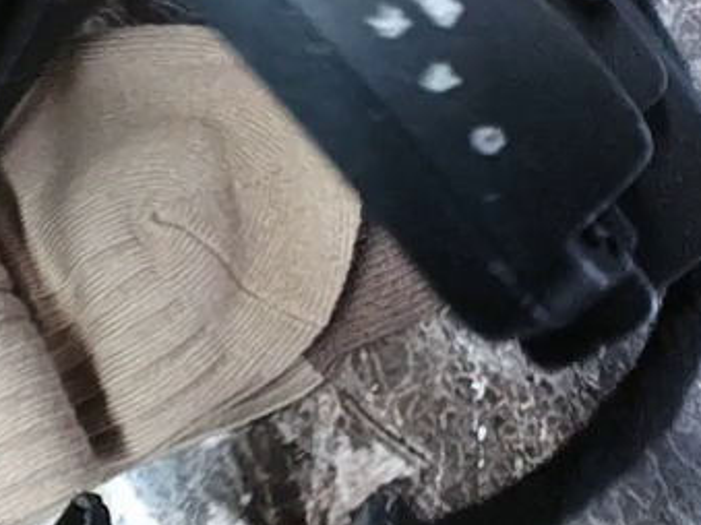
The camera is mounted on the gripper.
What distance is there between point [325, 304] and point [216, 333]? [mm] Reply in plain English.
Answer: I get 20 millimetres.
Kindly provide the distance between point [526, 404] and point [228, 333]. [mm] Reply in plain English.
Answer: Estimated: 60 millimetres.
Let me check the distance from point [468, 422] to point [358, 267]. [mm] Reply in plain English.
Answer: approx 37 millimetres
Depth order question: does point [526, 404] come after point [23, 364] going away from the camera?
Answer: Yes.
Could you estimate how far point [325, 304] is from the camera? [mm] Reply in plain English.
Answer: I'd say 126 millimetres.
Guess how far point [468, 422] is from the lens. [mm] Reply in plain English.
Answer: The camera is 135 millimetres from point [468, 422].
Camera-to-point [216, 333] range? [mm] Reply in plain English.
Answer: Approximately 118 millimetres.
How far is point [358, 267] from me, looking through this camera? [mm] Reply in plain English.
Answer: About 133 millimetres from the camera.
